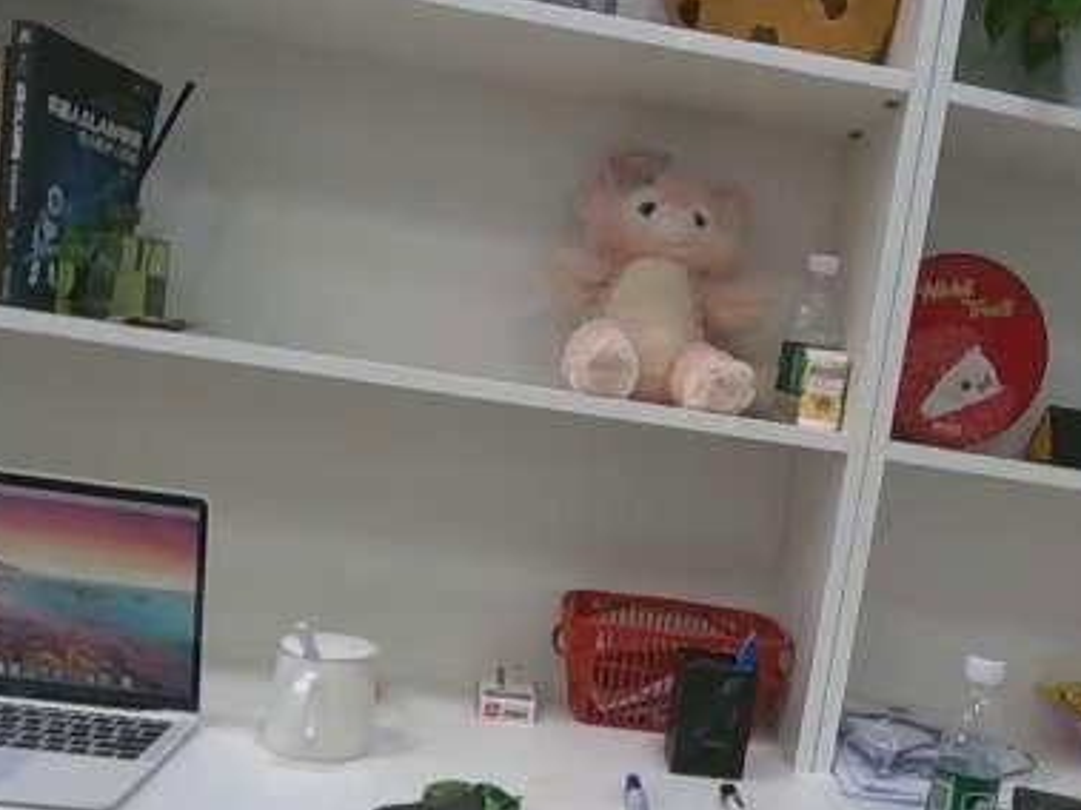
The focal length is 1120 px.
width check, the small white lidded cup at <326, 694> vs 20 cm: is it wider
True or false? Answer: False
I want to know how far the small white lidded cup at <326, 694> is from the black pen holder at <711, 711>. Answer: As the crow flies, the small white lidded cup at <326, 694> to the black pen holder at <711, 711> is 35 cm.
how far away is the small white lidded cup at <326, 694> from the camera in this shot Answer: The depth at the small white lidded cup at <326, 694> is 95 cm.
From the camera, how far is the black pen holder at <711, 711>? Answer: The distance from the camera to the black pen holder at <711, 711> is 107 cm.
